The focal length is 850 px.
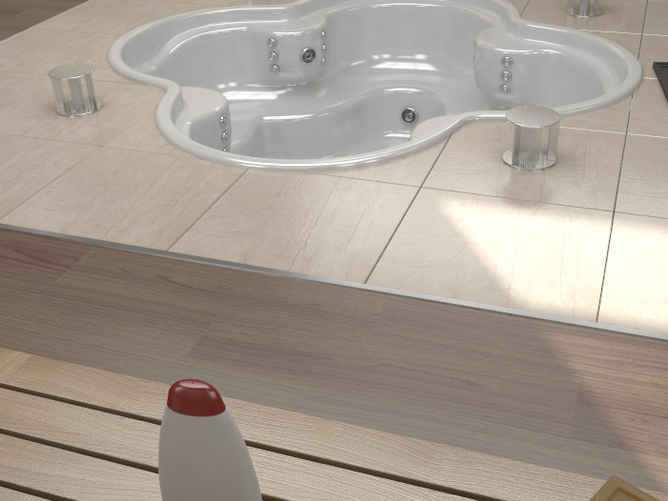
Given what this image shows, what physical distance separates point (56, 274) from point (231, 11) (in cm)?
212

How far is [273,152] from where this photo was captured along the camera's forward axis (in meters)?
3.83

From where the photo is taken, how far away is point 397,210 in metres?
2.16

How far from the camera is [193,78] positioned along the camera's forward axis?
3776 millimetres

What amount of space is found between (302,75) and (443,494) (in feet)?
9.37

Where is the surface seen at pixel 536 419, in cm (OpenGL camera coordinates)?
(36, -30, -149)

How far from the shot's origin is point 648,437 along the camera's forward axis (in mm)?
1442

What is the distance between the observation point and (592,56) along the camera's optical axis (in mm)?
3238

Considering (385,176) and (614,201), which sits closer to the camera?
(614,201)

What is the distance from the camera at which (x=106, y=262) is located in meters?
2.00

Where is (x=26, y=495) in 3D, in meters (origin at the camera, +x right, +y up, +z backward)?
(-0.44, -0.35, -1.20)

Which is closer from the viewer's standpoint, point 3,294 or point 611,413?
point 611,413

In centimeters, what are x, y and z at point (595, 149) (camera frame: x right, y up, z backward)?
(75, 29, -243)

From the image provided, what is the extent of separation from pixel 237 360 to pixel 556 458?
63 centimetres

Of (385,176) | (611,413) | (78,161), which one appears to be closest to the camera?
(611,413)

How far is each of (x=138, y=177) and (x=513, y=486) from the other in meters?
1.54

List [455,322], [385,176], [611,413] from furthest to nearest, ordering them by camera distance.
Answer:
[385,176] > [455,322] > [611,413]

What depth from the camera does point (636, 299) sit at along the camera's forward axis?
1786 mm

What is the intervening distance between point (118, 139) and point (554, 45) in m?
1.79

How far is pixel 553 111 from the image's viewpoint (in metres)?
2.33

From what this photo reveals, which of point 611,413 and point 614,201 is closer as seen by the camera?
point 611,413

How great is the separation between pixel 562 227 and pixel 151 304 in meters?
0.99

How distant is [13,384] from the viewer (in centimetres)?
141
